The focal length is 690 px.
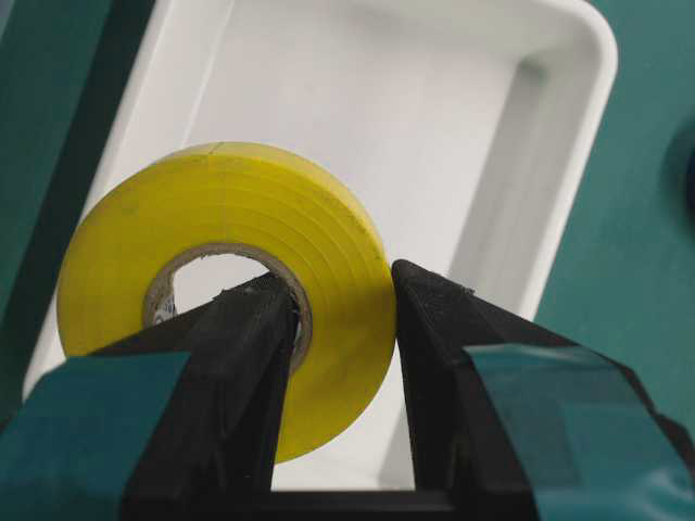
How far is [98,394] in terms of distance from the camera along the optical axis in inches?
3.54

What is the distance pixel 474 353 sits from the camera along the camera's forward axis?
99 mm

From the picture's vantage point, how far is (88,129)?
376 mm

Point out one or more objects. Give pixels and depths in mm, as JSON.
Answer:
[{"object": "case", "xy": [565, 109], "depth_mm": 359}, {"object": "yellow tape", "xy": [218, 217], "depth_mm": 139}]

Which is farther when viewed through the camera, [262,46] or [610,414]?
[262,46]

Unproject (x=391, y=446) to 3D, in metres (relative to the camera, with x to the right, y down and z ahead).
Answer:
(0.030, 0.105, 0.378)

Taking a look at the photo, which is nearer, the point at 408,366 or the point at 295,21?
the point at 408,366

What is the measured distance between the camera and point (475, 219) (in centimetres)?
38.0

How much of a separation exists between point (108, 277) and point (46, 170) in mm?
263

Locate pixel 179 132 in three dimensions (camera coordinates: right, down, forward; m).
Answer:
(-0.085, -0.066, 0.373)

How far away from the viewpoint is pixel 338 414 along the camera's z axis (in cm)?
15.3

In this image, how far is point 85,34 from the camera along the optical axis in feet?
1.23

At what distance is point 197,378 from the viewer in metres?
0.09

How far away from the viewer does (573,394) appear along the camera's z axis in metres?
0.09

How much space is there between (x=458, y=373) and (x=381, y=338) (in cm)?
5.4

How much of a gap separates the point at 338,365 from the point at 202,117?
0.844 feet

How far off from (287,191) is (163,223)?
0.085ft

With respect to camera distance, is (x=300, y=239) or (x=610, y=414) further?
(x=300, y=239)
